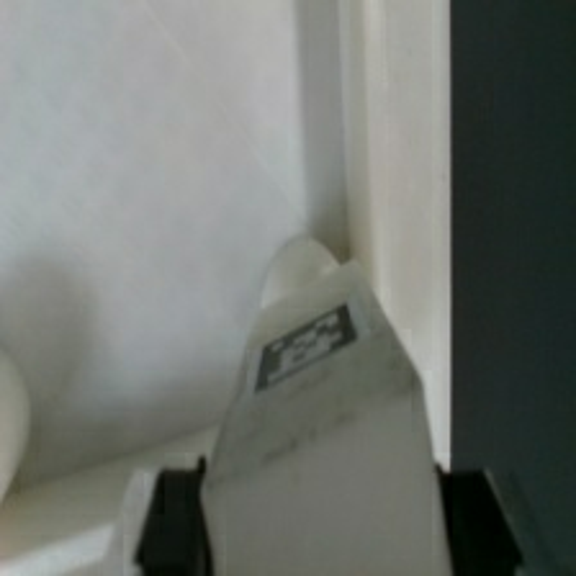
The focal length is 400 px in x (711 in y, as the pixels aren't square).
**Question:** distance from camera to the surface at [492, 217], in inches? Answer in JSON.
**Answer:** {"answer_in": 6.5}

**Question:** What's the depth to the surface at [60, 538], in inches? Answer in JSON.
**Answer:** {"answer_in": 5.2}

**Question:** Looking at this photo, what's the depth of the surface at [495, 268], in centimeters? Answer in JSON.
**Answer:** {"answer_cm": 16.9}

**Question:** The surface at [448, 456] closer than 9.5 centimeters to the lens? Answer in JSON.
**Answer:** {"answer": false}

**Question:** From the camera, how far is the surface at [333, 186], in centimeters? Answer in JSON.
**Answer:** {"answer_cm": 15.1}

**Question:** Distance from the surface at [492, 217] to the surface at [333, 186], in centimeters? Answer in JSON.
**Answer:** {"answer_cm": 6.8}

